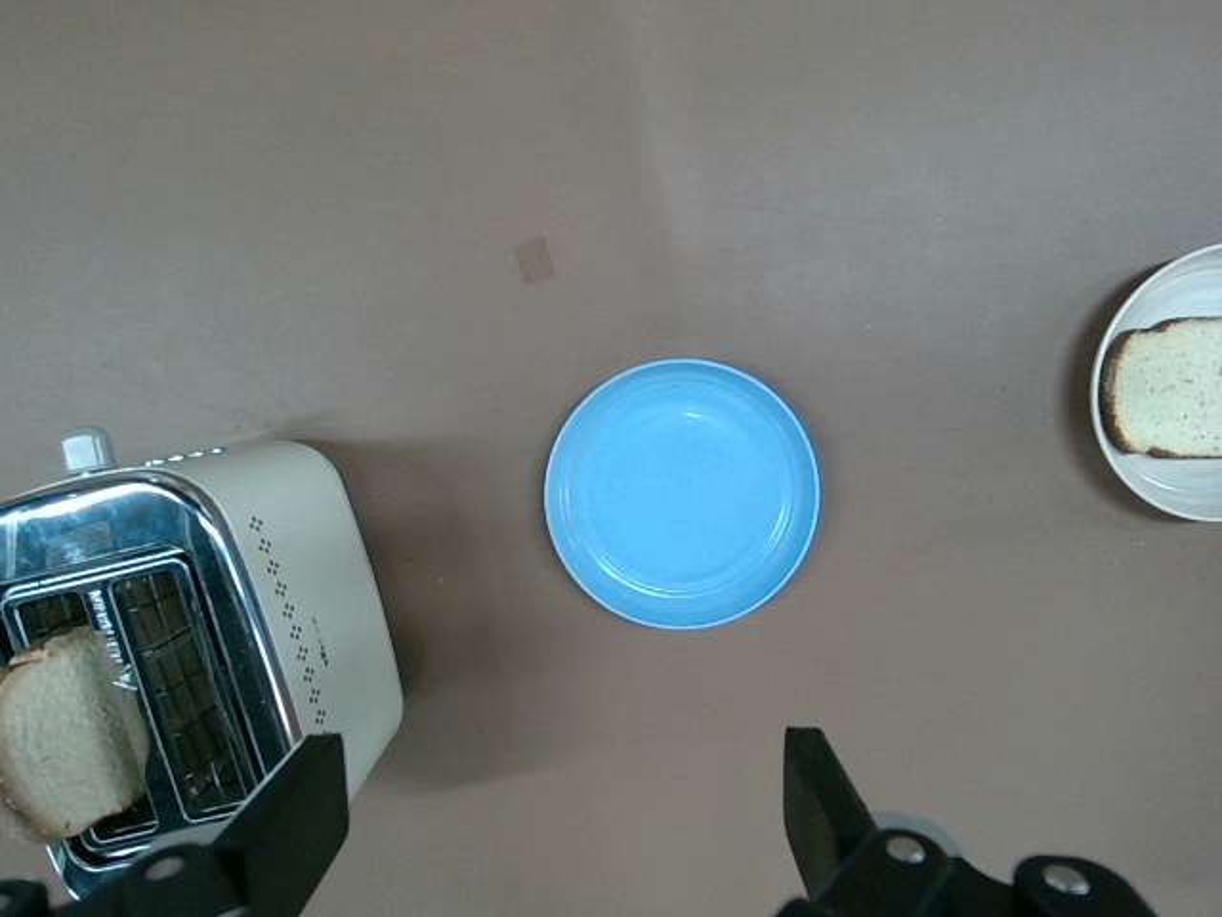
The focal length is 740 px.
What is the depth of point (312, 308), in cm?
54.1
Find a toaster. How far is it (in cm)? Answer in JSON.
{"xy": [218, 572], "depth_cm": 38.2}
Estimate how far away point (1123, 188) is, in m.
0.526
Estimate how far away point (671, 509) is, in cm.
55.0
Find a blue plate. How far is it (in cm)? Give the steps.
Location: (680, 488)
Endpoints: (545, 493), (818, 493)
Size in the image = 818 - 545 = 273 px
True size: about 19.8 cm
Depth = focal length * true size / size in the image = 740 * 19.8 / 273 = 53.7 cm
